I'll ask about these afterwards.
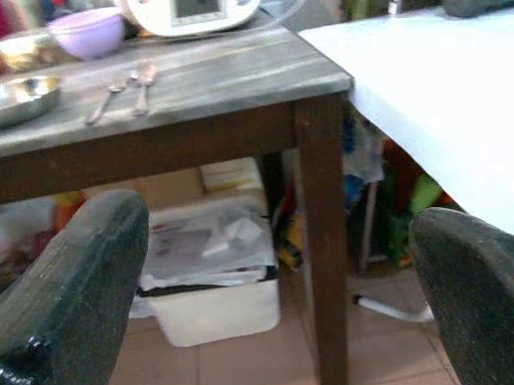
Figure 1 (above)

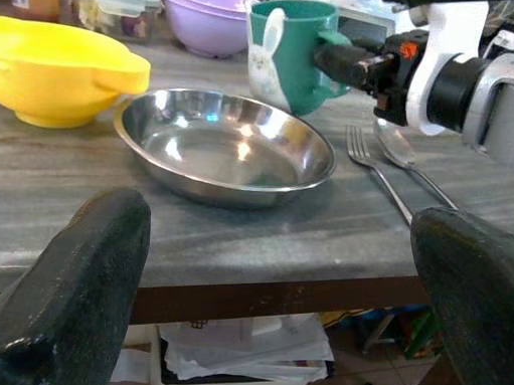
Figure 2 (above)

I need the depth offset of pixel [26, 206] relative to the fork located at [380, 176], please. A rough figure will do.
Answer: -13 cm.
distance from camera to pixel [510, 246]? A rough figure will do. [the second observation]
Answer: 7 cm.
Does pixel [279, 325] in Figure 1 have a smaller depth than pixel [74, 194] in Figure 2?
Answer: No.
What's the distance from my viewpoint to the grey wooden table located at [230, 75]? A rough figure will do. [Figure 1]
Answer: 57 cm.
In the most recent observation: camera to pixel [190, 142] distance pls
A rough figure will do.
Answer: 32 cm.
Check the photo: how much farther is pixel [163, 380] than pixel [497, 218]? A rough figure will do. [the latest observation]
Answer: 32 cm.
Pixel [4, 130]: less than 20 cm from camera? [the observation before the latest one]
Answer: No.
